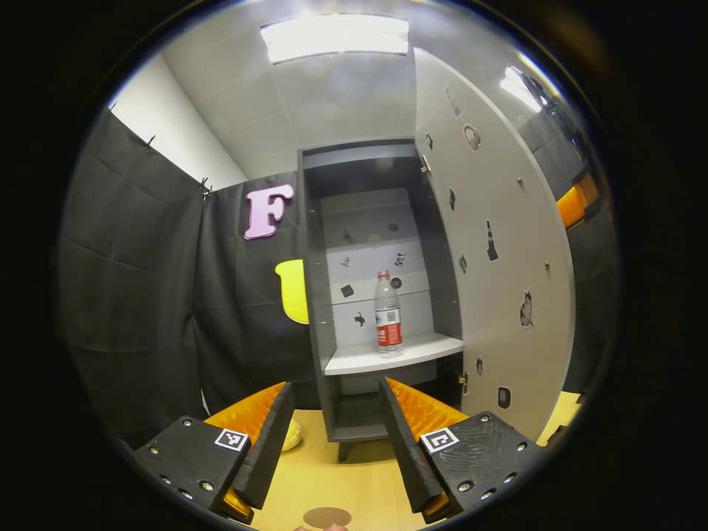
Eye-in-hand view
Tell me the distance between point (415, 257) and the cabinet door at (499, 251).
Around 0.546 m
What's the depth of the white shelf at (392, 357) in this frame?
Around 0.569 m
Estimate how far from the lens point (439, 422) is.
Around 0.092 m
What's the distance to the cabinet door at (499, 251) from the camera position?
Around 0.359 m
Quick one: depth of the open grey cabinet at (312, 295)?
Around 0.543 m
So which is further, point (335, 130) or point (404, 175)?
Point (335, 130)
